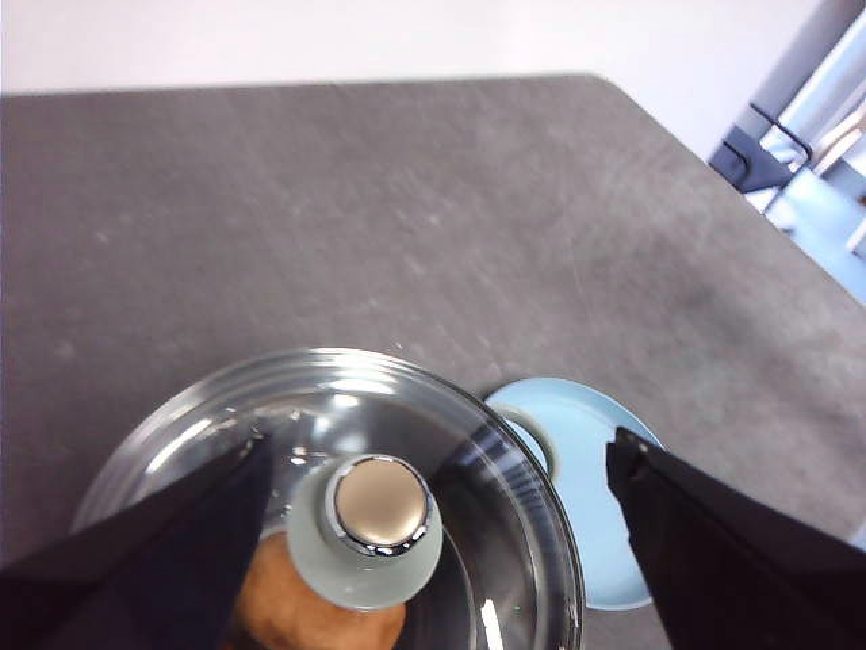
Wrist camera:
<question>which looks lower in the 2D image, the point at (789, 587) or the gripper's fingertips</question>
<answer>the point at (789, 587)</answer>
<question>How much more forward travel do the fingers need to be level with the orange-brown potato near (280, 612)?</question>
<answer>113 mm</answer>
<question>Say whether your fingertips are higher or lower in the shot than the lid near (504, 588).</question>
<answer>higher</answer>
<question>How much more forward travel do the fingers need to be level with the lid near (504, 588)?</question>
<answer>169 mm</answer>
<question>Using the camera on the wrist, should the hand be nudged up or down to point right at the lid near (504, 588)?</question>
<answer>down</answer>
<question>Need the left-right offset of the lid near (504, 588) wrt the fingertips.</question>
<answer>right 36 mm</answer>
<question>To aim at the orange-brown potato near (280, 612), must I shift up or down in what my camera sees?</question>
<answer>down</answer>
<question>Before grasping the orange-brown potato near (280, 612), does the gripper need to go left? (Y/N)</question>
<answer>Y</answer>
